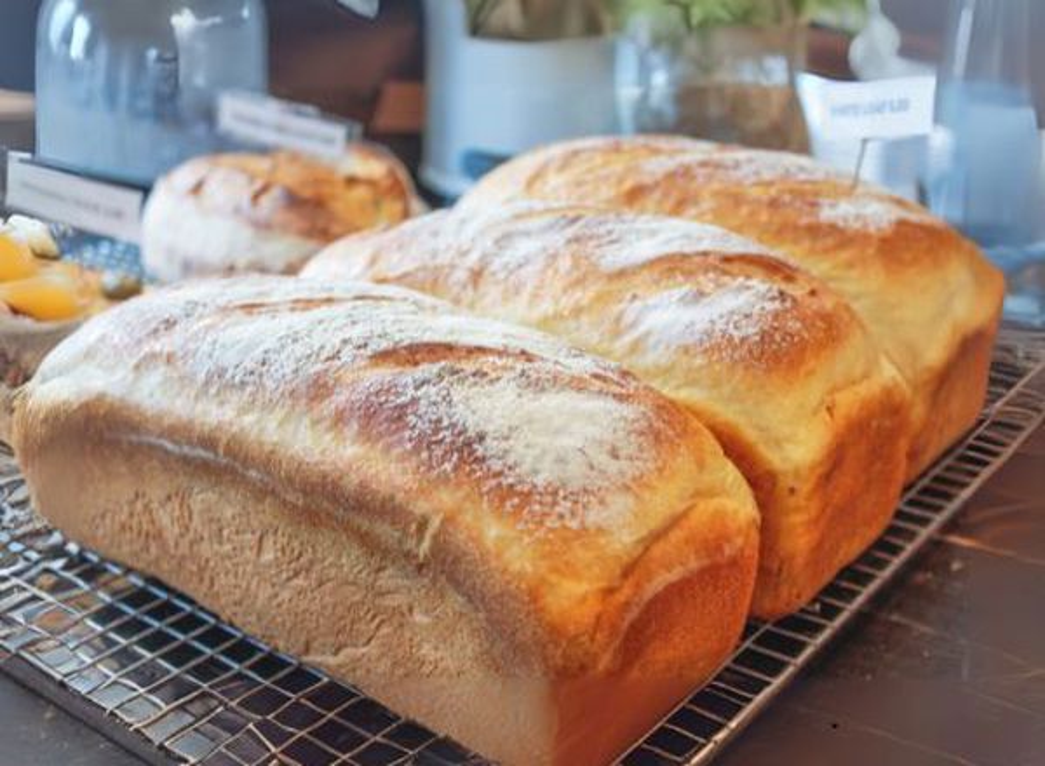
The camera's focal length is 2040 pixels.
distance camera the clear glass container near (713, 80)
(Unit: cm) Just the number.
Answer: 108.9
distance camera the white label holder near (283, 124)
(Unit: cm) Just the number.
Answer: 93.5
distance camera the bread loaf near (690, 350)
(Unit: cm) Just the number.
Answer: 72.6
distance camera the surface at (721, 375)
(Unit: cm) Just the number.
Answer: 71.8
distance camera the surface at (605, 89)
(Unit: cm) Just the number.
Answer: 113.3
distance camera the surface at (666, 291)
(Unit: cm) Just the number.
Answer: 75.5
